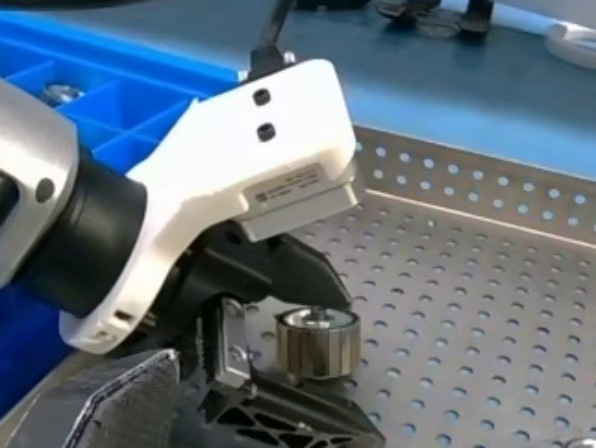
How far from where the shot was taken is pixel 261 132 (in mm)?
218

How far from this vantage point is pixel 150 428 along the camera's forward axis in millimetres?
90

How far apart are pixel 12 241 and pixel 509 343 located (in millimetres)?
226

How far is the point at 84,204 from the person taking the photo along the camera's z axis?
0.719ft

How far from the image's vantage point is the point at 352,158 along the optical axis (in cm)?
21.1

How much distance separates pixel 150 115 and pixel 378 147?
0.454ft

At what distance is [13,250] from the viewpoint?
0.692ft

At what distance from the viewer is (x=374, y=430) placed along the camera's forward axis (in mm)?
270

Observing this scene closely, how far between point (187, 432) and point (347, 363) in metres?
0.071

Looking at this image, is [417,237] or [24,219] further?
[417,237]

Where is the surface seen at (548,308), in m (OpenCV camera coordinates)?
(0.125, 0.042, 0.354)

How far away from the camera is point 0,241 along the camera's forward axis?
21.0 centimetres

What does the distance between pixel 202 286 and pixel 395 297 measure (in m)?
0.143

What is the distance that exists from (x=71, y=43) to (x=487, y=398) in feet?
1.071

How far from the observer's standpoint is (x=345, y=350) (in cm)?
29.7

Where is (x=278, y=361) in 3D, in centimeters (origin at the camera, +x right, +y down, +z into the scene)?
(-0.9, 6.0, 30.8)

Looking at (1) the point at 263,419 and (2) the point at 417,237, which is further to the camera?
(2) the point at 417,237

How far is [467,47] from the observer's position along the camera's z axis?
0.670 m

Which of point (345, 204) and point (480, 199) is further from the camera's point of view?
point (480, 199)

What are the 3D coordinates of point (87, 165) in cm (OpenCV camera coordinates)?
(-6.4, -1.7, 22.6)

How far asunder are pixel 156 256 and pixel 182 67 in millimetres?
239
